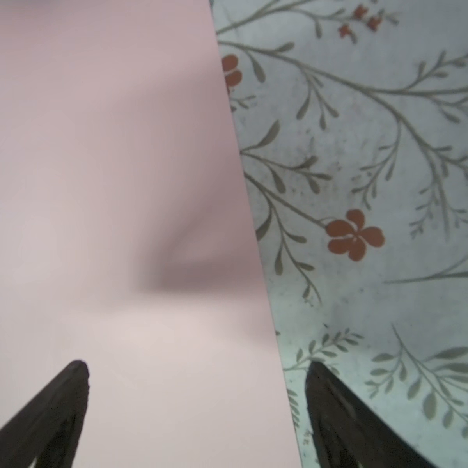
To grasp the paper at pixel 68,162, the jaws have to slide left.
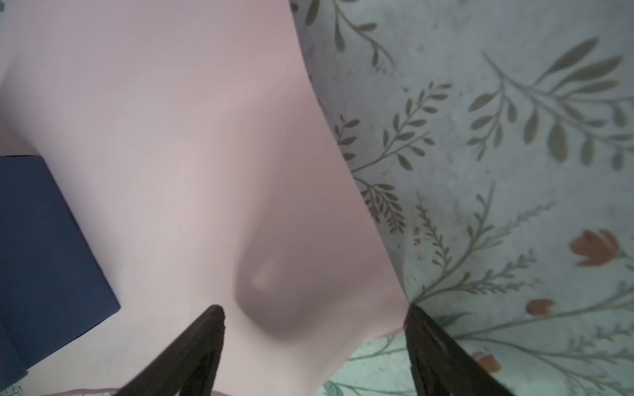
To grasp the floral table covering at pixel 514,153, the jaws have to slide right.
